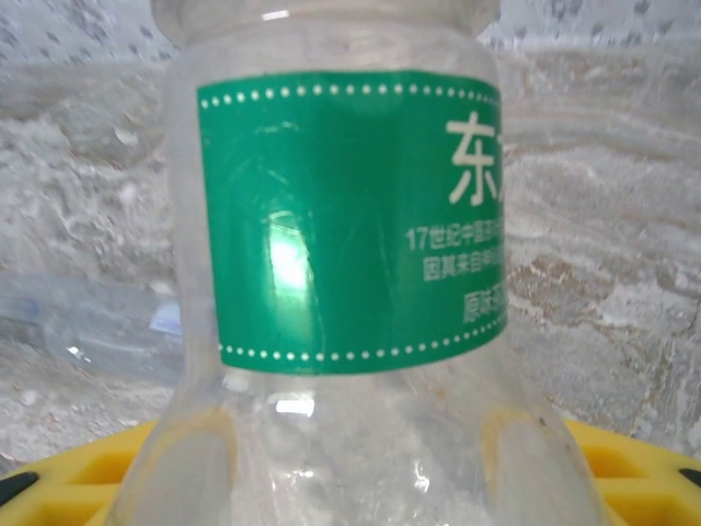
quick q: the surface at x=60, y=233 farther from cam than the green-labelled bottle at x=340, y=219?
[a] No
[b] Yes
[b] Yes

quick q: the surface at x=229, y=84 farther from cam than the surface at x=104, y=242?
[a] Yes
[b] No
[b] No

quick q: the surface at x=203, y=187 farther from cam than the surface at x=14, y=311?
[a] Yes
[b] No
[b] No

